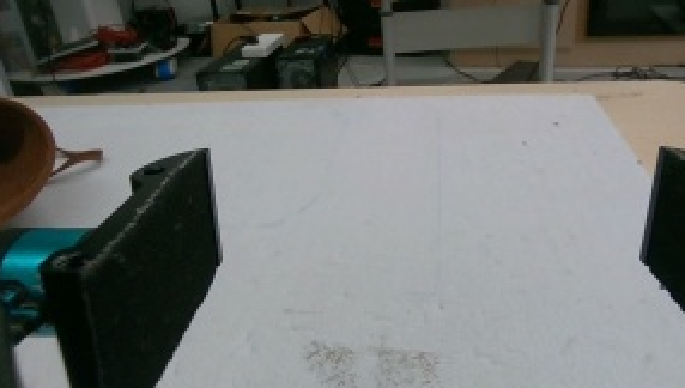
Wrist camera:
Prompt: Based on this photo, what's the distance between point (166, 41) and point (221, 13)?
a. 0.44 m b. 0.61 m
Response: a. 0.44 m

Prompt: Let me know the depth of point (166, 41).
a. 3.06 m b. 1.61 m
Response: a. 3.06 m

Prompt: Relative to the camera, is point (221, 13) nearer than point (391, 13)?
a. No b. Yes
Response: a. No

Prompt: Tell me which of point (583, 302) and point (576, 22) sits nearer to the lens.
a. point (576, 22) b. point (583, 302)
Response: b. point (583, 302)

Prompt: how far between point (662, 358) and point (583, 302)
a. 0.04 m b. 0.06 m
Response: a. 0.04 m

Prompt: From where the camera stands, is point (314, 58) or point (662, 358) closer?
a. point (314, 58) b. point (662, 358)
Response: b. point (662, 358)

